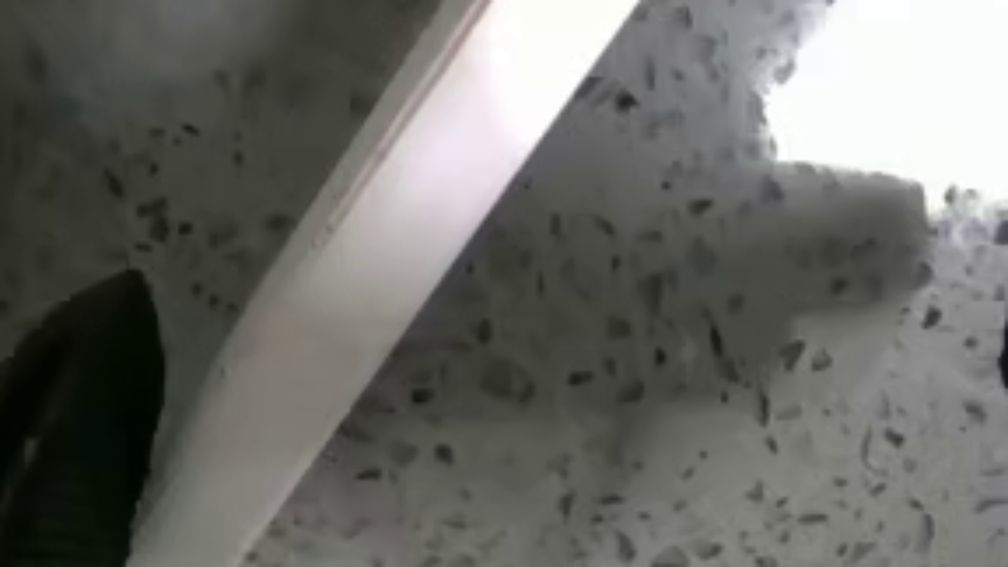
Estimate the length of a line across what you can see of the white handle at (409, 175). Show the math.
Actual size ≈ 1.3 cm
Opposite edges: (355, 138), (479, 224)
Size in the image = √((479 - 355)² + (224 - 138)²) = 151 px
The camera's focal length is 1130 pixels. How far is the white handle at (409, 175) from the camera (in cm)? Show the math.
Distance from the camera = focal length × actual size / size in the image = 1130 × 1.3 / 151 = 9.7 cm
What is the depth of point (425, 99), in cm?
9.2
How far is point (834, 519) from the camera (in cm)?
15.5
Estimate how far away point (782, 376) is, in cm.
14.6
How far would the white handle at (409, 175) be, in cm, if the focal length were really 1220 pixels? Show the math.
Distance from the camera = focal length × actual size / size in the image = 1220 × 1.3 / 151 = 10.5 cm
